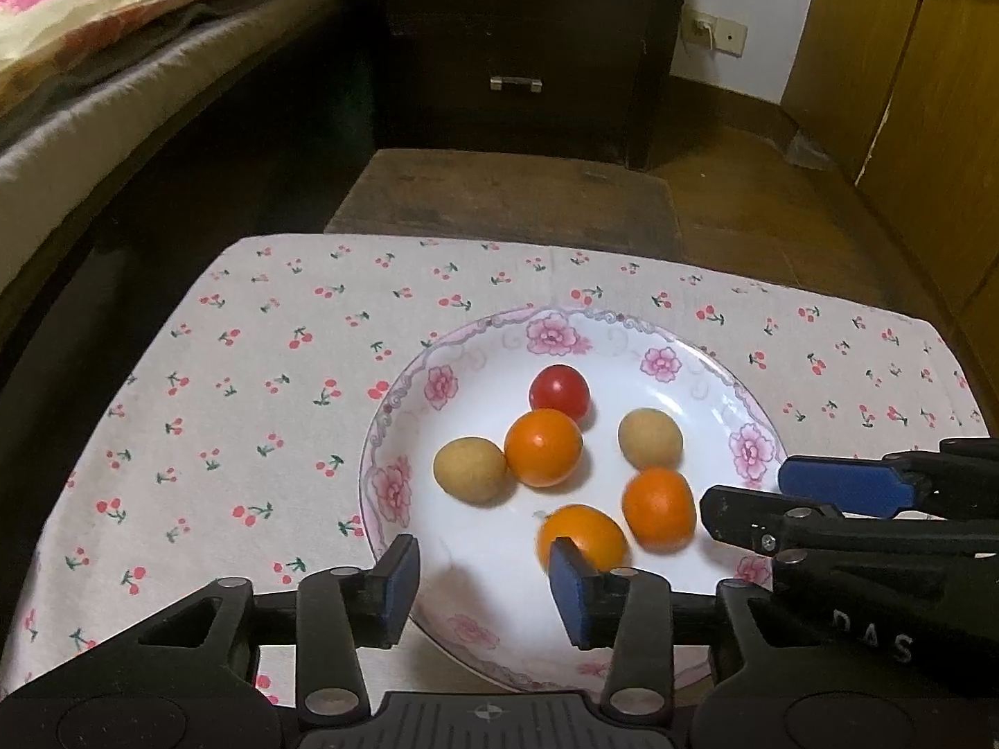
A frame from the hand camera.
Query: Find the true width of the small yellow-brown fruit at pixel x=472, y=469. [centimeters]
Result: 2.9 cm.
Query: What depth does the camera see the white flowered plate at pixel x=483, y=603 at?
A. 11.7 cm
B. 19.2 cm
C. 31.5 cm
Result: B
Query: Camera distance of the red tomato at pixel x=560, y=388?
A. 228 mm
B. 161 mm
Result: A
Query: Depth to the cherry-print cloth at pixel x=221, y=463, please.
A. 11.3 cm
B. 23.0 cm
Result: B
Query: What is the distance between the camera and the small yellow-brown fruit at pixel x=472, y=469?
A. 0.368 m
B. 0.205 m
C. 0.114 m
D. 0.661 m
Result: B
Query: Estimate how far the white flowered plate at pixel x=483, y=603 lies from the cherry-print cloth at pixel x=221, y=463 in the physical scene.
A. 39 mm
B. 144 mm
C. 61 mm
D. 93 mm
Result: B
